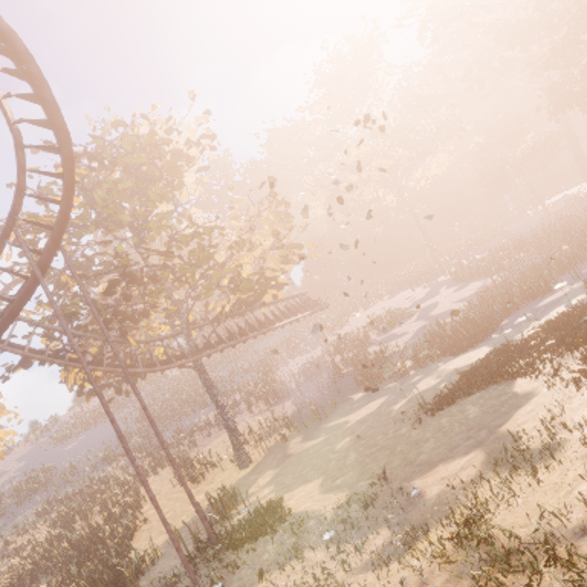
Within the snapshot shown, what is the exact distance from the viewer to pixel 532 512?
8124 mm

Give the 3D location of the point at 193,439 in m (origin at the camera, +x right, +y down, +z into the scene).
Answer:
(-7.12, 10.41, 35.44)

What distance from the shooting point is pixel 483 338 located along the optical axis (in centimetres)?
2418

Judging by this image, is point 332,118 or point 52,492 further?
point 332,118

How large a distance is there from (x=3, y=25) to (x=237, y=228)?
45.4ft

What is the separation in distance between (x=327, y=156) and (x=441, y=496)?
50666mm

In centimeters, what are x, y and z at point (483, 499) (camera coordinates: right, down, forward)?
(391, 420, 1002)

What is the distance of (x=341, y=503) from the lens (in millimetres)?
13668

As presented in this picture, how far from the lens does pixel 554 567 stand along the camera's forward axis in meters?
6.68

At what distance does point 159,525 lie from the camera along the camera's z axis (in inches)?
986

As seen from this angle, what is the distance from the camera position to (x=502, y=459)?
1049 centimetres

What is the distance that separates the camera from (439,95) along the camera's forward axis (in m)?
54.1

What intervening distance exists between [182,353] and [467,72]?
3905 centimetres

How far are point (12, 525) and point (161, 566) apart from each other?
2487cm

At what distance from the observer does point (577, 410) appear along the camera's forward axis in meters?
10.7

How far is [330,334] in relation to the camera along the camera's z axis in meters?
51.2

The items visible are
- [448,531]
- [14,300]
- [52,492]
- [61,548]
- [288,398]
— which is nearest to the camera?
[448,531]

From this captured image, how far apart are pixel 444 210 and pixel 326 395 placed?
54405mm

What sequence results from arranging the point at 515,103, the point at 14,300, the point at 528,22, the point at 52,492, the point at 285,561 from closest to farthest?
the point at 285,561
the point at 14,300
the point at 52,492
the point at 528,22
the point at 515,103

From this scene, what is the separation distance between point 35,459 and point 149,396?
14171 millimetres

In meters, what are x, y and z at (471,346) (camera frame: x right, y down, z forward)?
(9.18, 2.69, 24.98)

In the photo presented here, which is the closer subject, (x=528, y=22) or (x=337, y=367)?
(x=337, y=367)

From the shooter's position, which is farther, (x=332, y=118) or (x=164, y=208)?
(x=332, y=118)
